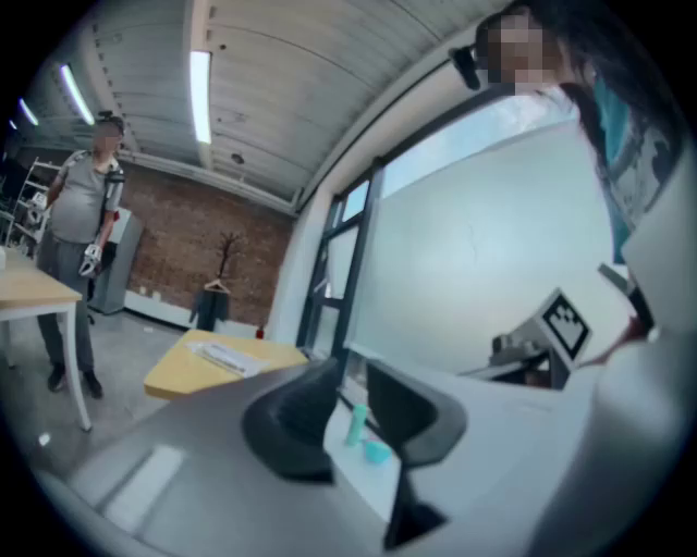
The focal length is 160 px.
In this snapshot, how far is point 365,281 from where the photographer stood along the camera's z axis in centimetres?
131.7

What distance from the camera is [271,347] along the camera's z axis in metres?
0.83

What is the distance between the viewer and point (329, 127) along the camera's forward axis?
1.47 metres

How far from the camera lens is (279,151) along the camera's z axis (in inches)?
74.27

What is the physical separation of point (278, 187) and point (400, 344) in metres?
3.26

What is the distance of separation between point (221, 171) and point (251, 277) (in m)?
2.17

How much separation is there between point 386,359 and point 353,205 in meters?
1.78

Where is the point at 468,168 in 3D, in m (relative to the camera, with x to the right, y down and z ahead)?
(0.747, -0.698, 0.778)

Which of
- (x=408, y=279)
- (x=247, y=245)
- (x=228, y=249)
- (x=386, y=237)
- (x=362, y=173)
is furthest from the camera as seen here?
(x=247, y=245)

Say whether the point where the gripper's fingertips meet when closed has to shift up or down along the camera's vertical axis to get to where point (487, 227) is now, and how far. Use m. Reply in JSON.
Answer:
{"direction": "up", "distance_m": 0.310}

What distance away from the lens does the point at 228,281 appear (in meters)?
2.43

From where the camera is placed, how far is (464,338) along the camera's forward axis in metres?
0.65

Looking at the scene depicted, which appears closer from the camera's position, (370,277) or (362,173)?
(370,277)

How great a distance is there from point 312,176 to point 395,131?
160.6 cm

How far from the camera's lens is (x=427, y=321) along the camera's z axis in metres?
0.84

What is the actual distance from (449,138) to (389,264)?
1.13 meters

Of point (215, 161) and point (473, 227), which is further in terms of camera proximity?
point (215, 161)

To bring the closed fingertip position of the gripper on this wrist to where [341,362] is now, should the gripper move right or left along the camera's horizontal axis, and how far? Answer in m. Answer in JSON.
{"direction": "left", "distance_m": 0.073}

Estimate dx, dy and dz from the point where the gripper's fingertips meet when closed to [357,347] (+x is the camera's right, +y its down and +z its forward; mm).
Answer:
(49, 457, 1045)

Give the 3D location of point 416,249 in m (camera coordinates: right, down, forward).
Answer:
(0.430, -0.188, 1.007)

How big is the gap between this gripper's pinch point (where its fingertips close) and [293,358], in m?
0.79

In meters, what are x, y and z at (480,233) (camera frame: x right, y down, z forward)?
(0.666, -0.232, 0.689)

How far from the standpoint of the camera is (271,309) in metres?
2.74

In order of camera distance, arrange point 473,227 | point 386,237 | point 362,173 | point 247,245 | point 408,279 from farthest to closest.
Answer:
point 247,245
point 362,173
point 386,237
point 408,279
point 473,227

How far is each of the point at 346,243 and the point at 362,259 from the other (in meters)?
0.65

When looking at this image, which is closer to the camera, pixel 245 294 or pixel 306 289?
pixel 306 289

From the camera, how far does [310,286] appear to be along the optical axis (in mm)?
2050
